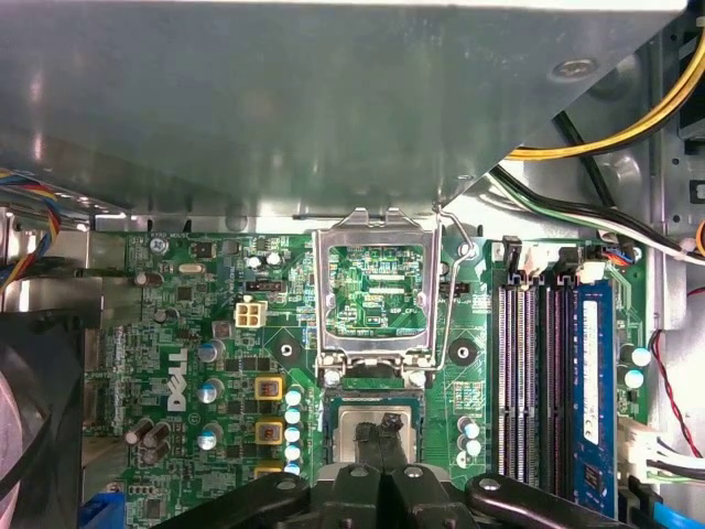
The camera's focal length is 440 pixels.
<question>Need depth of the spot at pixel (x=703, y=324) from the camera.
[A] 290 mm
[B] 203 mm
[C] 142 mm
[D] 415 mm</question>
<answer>[B] 203 mm</answer>
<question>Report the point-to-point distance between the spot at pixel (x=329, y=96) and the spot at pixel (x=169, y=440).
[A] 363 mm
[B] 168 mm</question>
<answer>[B] 168 mm</answer>
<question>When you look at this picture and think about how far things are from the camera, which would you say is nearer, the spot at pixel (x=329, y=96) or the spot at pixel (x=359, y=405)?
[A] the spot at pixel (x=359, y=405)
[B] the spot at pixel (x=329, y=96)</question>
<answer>[B] the spot at pixel (x=329, y=96)</answer>
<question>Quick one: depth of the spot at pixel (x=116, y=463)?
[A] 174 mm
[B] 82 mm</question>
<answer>[A] 174 mm</answer>
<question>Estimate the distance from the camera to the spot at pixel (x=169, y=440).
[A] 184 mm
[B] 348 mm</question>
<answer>[A] 184 mm</answer>
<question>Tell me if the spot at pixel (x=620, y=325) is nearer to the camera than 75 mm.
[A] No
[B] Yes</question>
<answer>[A] No</answer>
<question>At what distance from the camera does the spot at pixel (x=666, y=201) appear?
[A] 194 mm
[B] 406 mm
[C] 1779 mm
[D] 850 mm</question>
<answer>[A] 194 mm</answer>
